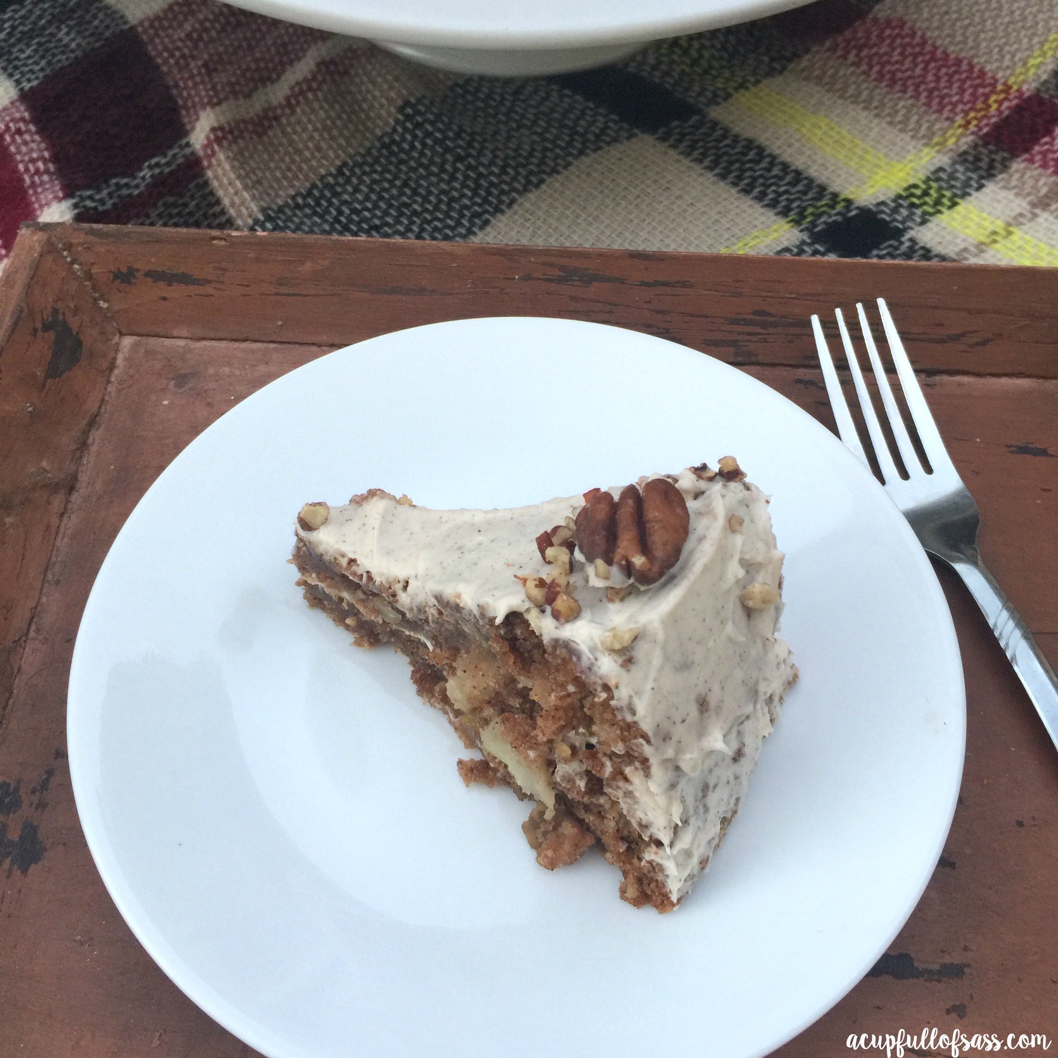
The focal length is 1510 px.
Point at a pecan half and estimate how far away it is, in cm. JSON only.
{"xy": [650, 530], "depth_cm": 31.0}
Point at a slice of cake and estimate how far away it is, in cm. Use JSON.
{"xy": [581, 652], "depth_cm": 30.8}
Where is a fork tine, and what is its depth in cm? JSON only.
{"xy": [868, 409], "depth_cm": 39.5}
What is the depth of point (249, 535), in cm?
36.8
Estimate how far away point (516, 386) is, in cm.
39.1
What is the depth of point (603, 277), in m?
0.424
